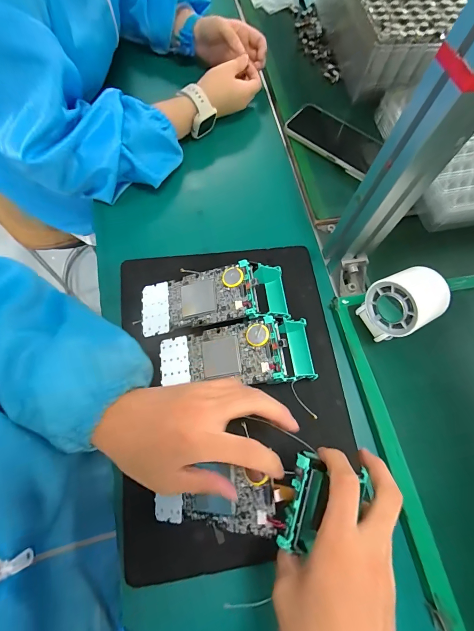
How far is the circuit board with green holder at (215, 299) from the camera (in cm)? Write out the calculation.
Edge pixels: (142, 306), (283, 286)
True span ≈ 16.8 cm
Apparent span = √((283 - 142)² + (306 - 286)²) = 142 px
Focal length ≈ 330 px
Distance from the camera = focal length × true span / apparent span = 330 × 16.8 / 142 = 39.0 cm
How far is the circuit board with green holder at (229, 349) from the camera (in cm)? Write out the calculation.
Edge pixels: (159, 360), (309, 345)
True span ≈ 16.5 cm
Apparent span = √((309 - 159)² + (360 - 345)²) = 151 px
Distance from the camera = focal length × true span / apparent span = 330 × 16.5 / 151 = 36.1 cm
